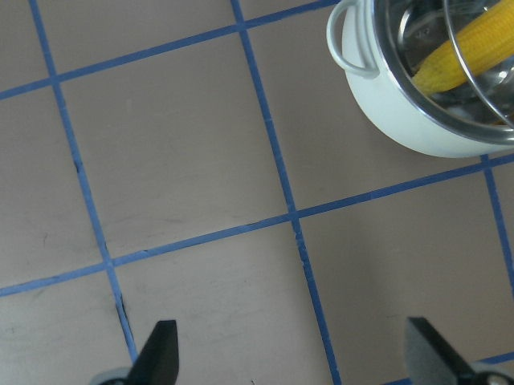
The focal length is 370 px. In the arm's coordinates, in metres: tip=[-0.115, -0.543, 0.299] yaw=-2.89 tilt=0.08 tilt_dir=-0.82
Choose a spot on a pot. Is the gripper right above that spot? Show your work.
Pot: pixel (401, 120)
Going straight down, the gripper lands at: (279, 232)
Error right in the picture ≈ 0.119 m
Error up in the picture ≈ 0.121 m
Picture right, in the arm's axes = (cos(yaw), sin(yaw)) = (cos(-2.89), sin(-2.89)) = (-0.969, -0.249)
Picture up, in the arm's axes = (-sin(yaw), cos(yaw)) = (0.249, -0.969)
Move = error right × picture right + error up × picture up = 0.119 × (-0.969, -0.249) + 0.121 × (0.249, -0.969) = (-0.085, -0.147) m
Target = tip + move = (-0.115, -0.543) + (-0.085, -0.147) = (-0.200, -0.690) m
Length of the move = √((-0.085)² + (-0.147)²) = 0.170 m
Lined up (within 0.02 m)? 0.170 ≥ 0.02, so no
